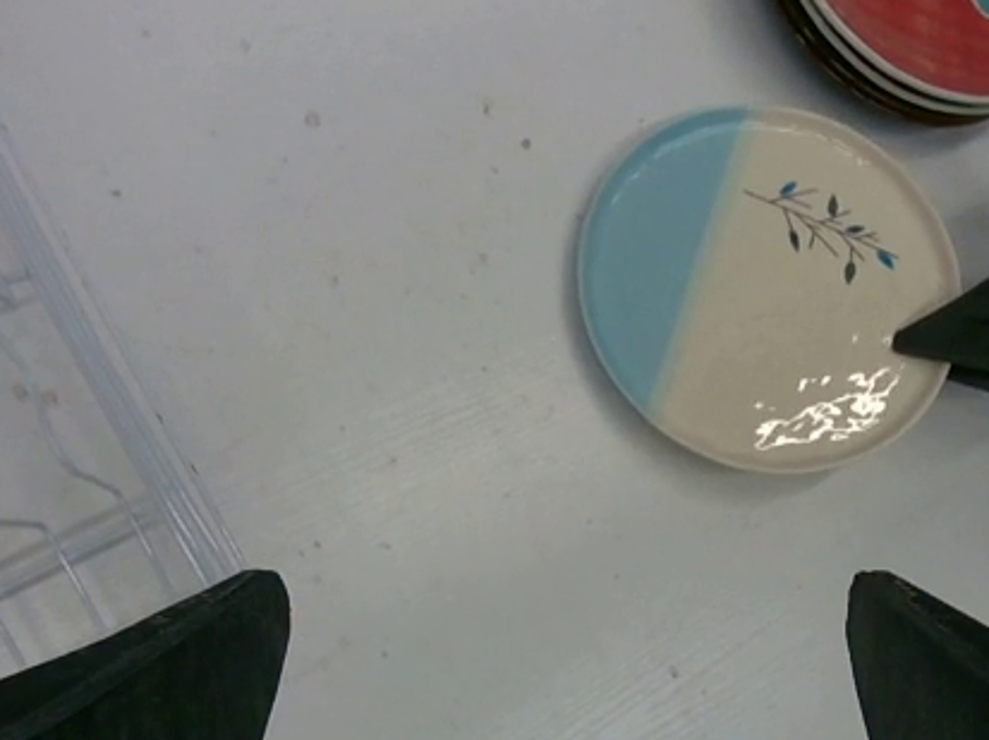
What's the camera depth reading for the cream-and-blue plate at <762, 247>, in cm? Format: JSON
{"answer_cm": 52.9}
In the direction the fingers point, how far is the dish rack at <15, 511> ahead of the jaws, in cm? Format: JSON
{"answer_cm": 15.4}
How far is the pale blue segment at <654, 209> from where the picture was taken, in cm? Format: JSON
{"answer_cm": 50.5}
What is the lateral distance, with direction, from the gripper tips to the cream-and-blue plate, in cm? Format: JSON Count left as positive.
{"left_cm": -9.8}
